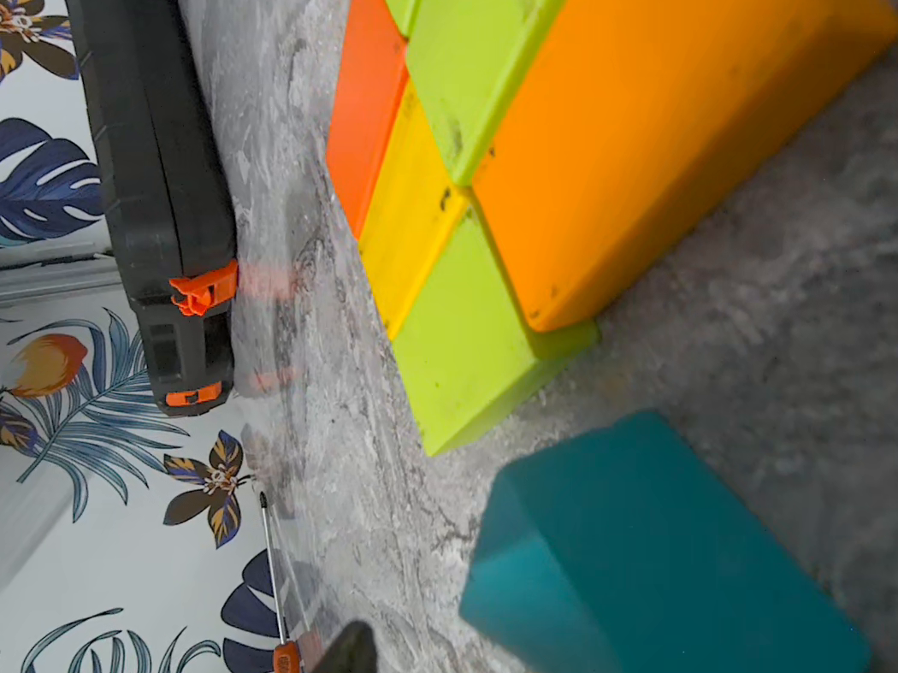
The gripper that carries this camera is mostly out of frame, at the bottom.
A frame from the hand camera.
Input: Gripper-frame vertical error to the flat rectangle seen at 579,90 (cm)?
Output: up by 8.0 cm
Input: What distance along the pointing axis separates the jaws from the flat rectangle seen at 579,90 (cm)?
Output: 1.3 cm
